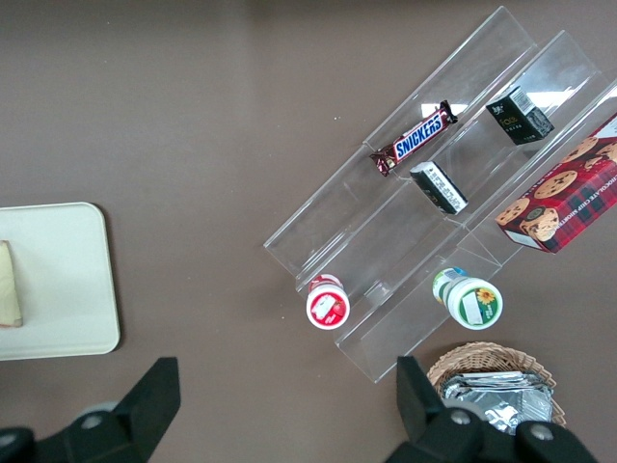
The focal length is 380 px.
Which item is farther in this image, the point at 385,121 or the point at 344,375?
the point at 344,375

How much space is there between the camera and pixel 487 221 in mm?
535

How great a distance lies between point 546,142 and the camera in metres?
0.51

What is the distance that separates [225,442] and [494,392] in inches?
17.61

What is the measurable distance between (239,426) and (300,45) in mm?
634

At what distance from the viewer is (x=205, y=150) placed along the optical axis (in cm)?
61.2

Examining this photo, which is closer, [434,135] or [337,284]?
[337,284]

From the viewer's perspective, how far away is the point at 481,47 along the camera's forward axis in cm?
58.6

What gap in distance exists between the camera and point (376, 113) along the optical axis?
0.60 metres

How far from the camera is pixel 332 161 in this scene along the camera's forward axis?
612 millimetres

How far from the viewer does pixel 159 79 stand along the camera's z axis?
0.60m

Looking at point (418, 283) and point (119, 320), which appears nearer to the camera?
point (418, 283)

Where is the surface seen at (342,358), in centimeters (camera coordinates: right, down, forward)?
(4.8, 21.9, 64.5)

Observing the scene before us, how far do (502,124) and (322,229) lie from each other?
0.29 meters

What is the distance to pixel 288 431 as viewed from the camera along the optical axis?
65.8 centimetres

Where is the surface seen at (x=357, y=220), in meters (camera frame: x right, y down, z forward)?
(0.069, -0.013, 0.619)

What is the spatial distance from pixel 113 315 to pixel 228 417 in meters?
0.26

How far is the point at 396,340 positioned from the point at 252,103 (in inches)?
16.59

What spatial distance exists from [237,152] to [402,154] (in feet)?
0.85

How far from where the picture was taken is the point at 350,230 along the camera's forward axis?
618 millimetres

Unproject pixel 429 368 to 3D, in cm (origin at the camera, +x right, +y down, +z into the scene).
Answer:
(19.5, 23.8, 65.0)

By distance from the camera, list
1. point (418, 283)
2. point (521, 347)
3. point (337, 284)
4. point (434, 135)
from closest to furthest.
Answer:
point (337, 284) → point (434, 135) → point (418, 283) → point (521, 347)

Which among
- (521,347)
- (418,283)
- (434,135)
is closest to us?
(434,135)
